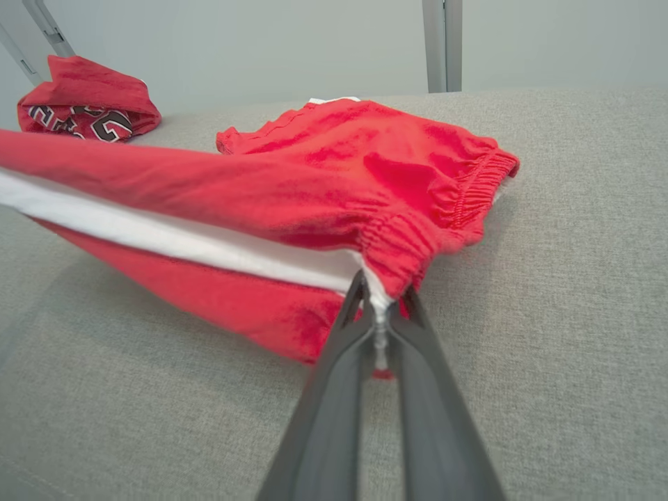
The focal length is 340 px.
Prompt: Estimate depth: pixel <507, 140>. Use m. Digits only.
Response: 0.266

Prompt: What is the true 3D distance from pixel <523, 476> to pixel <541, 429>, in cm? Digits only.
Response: 2.0

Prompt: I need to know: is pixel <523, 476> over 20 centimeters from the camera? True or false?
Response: False.

